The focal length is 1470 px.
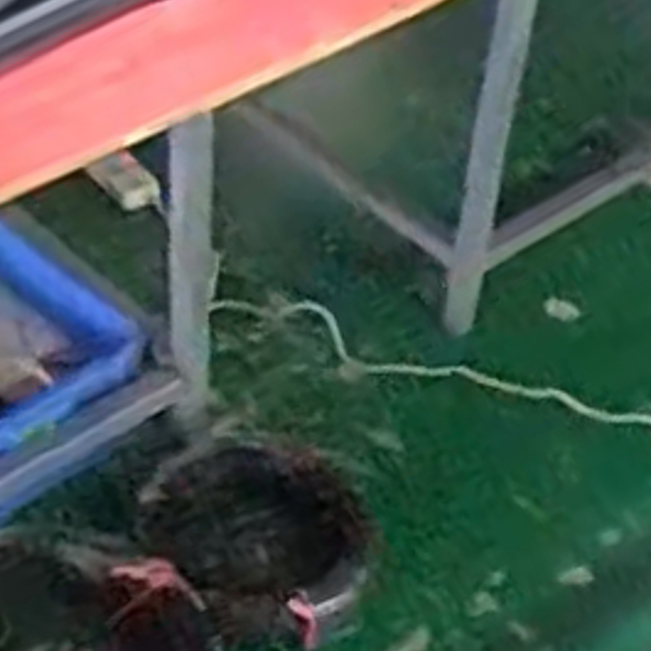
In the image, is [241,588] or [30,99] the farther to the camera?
[241,588]

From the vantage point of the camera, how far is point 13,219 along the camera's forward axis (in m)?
2.269

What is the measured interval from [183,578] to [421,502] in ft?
1.169

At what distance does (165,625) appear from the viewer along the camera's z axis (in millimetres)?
1850

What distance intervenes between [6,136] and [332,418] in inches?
32.29

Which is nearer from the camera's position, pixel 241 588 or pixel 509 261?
pixel 241 588

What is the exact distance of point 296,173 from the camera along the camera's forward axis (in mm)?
2469

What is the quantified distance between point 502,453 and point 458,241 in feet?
1.543

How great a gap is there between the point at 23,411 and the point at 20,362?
229mm

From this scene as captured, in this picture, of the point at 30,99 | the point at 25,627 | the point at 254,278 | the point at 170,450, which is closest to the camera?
the point at 30,99

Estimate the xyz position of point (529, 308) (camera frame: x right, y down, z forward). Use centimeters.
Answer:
(33.7, -2.8, 244.5)

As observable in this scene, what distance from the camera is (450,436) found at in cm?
214.7

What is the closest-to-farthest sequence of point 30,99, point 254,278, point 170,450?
point 30,99
point 170,450
point 254,278

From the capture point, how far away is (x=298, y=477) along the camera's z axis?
205.2 centimetres

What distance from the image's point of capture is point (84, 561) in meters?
1.876

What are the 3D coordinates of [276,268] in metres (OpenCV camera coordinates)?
(-0.080, -0.092, 2.427)

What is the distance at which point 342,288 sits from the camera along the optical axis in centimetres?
243.7

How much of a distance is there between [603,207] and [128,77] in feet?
3.570

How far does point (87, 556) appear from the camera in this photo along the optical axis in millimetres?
1878

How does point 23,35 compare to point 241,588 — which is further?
point 241,588

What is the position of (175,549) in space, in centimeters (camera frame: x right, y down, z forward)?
(-19.6, 29.3, 191.5)

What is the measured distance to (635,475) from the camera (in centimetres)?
208.9

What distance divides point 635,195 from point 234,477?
87.0 cm
